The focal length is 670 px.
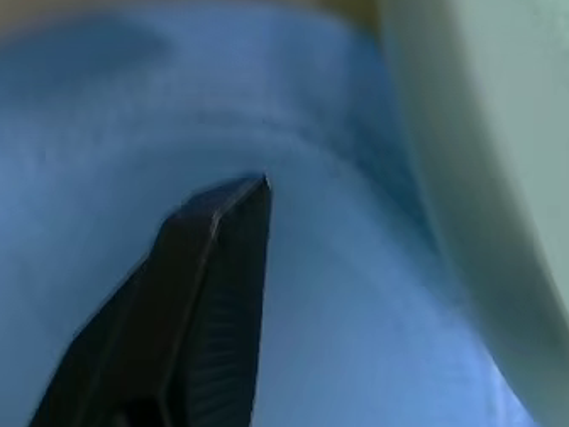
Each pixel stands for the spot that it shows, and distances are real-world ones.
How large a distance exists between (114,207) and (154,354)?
0.218 ft

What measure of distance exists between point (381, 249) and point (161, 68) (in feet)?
0.23

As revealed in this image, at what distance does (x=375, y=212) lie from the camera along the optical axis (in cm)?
16.4

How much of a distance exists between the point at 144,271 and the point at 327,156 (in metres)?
0.09

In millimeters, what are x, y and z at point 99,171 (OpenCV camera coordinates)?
(-33, -8, 124)

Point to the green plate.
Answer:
[541,134]

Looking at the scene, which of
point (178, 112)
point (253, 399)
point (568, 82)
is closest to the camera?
point (253, 399)

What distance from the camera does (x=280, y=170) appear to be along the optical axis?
0.15 meters

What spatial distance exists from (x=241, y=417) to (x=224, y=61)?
7.4cm

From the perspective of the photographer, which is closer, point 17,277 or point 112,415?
point 112,415

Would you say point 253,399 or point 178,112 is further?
point 178,112

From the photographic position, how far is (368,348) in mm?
163

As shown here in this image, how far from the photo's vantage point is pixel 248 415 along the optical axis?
85 mm

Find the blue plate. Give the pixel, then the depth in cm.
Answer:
(85, 255), 12.3 cm

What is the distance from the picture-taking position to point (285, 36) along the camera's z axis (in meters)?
0.14

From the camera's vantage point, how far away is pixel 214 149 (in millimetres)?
139

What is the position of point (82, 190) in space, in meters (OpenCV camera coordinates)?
(-0.035, -0.004, 0.122)

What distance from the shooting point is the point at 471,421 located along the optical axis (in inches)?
7.12

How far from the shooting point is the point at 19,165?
0.12 metres
